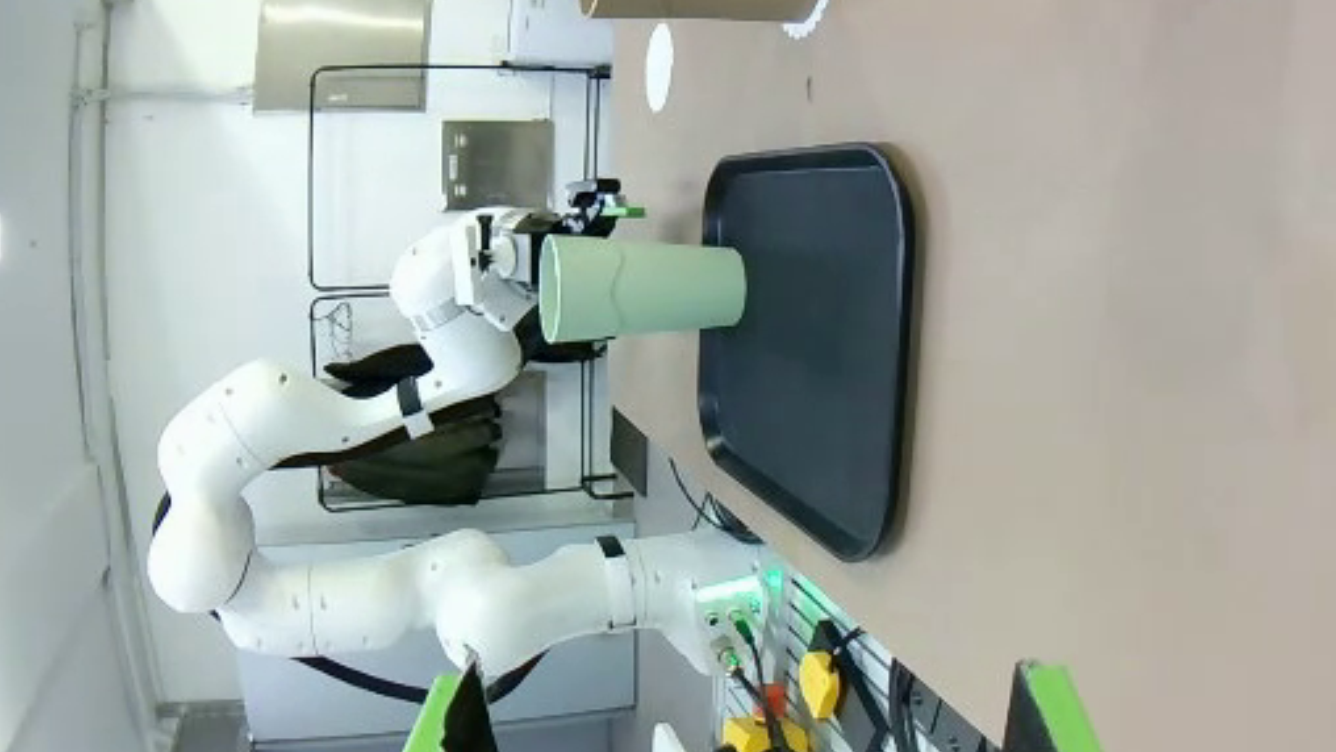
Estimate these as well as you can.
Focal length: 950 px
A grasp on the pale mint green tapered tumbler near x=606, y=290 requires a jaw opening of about 71mm.
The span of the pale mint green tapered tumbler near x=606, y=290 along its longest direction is 165mm.
